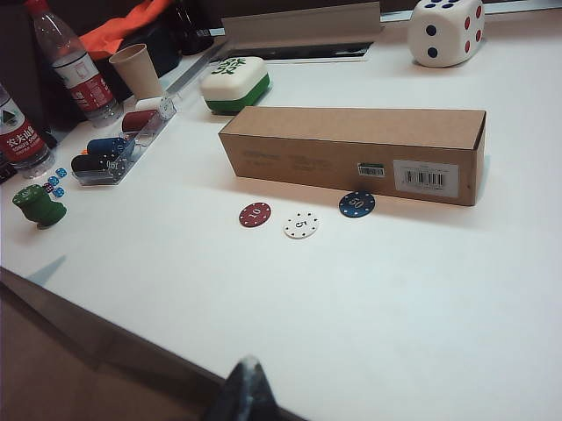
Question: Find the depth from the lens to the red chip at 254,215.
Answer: It's about 0.462 m away.

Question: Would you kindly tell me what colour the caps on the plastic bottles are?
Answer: Red

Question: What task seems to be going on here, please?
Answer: Possibly sorting or picking up game chips

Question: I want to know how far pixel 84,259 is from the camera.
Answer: Around 0.491 m.

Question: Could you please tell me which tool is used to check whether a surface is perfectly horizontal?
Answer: A spirit level

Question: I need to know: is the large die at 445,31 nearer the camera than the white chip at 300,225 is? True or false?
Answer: false

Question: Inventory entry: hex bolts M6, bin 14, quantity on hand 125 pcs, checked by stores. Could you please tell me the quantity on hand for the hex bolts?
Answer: 125 pcs

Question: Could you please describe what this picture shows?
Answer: A white table holds a long cardboard box, a few round game chips, a large die, a green and white mahjong-style tile, and some bottles and a paper cup off to the left.

